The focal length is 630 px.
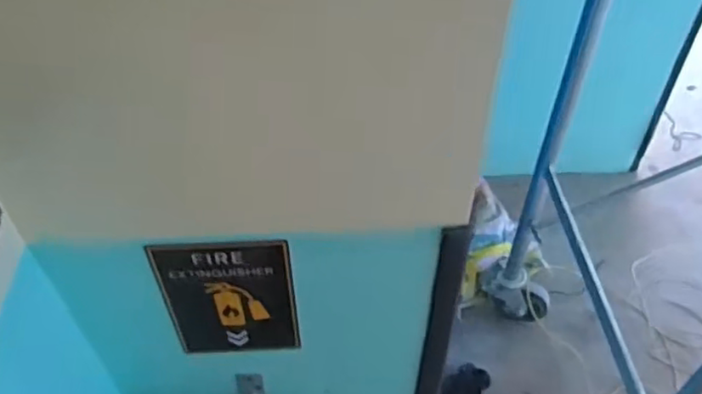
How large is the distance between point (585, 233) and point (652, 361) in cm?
51.0

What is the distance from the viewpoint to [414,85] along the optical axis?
567 millimetres

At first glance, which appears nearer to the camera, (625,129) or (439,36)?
(439,36)

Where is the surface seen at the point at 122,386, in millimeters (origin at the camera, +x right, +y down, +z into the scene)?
(-267, 222, 731)

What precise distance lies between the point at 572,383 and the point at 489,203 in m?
0.55

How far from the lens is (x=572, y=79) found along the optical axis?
1173mm

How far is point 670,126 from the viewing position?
6.892 feet

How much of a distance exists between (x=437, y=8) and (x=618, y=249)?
62.80 inches

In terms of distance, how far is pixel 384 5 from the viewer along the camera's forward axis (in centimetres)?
53.7

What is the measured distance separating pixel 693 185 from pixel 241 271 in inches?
71.55

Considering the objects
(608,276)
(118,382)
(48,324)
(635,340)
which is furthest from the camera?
(608,276)

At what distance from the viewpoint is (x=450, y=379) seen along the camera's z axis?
60.89 inches

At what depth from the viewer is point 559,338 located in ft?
5.23

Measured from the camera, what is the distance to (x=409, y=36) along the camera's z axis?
54.9cm

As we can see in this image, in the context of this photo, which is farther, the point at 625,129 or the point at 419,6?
the point at 625,129

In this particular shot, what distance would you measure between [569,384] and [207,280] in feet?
4.03

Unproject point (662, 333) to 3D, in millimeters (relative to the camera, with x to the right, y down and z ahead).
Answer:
(824, 361, 1654)

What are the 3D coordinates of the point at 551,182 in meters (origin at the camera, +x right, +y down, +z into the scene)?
(0.424, -0.031, 1.320)

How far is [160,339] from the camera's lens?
77.6 cm

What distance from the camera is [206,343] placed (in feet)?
2.17

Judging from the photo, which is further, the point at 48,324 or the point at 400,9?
the point at 48,324

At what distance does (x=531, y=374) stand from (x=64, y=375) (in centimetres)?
125.4

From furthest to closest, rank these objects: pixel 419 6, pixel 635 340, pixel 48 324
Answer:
1. pixel 635 340
2. pixel 48 324
3. pixel 419 6
